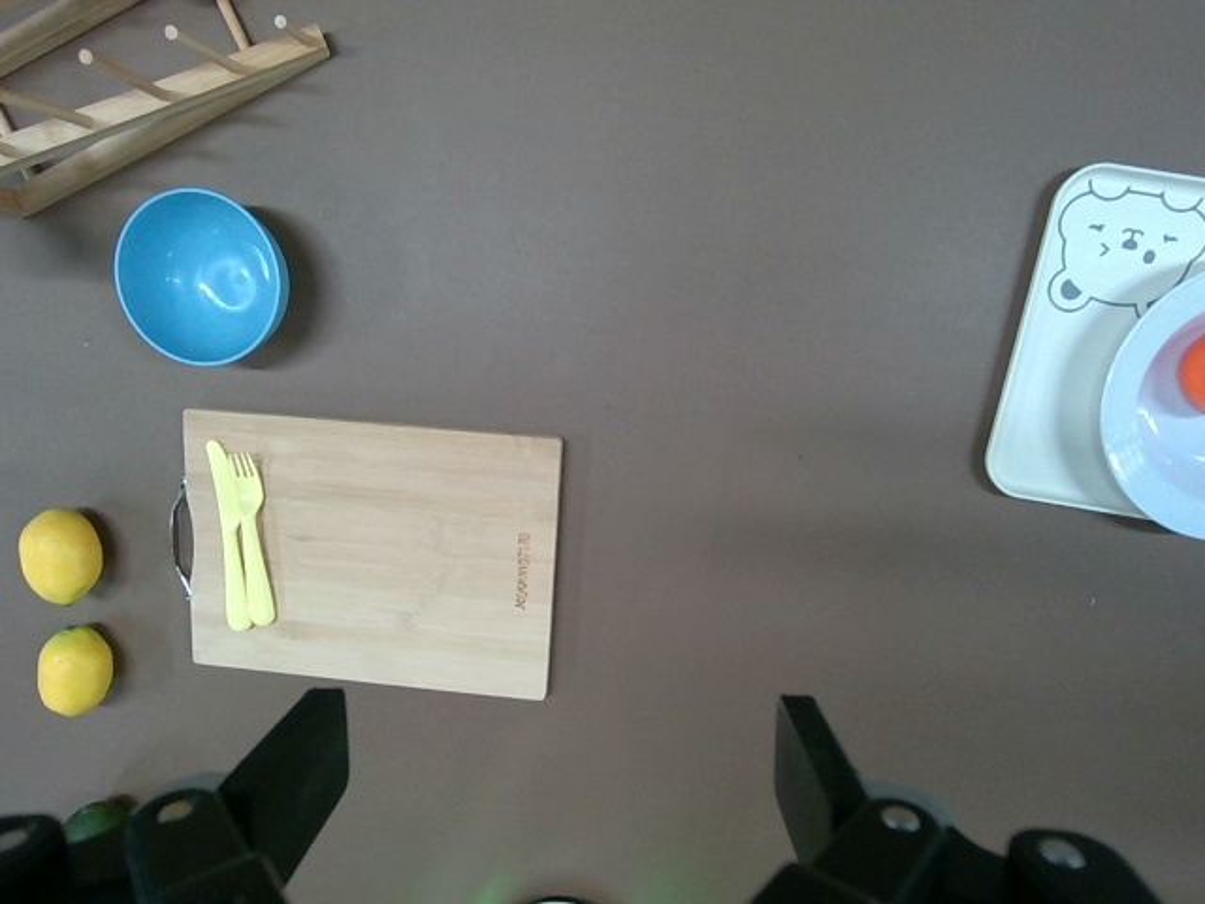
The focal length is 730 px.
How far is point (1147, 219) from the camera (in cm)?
56.2
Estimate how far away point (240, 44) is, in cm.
57.0
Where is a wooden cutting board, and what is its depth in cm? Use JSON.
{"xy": [407, 537], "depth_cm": 63.5}
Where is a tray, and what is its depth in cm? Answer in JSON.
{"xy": [1123, 240], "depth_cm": 56.6}
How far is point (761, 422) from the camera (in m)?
0.61
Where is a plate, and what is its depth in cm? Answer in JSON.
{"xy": [1153, 432], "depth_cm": 58.9}
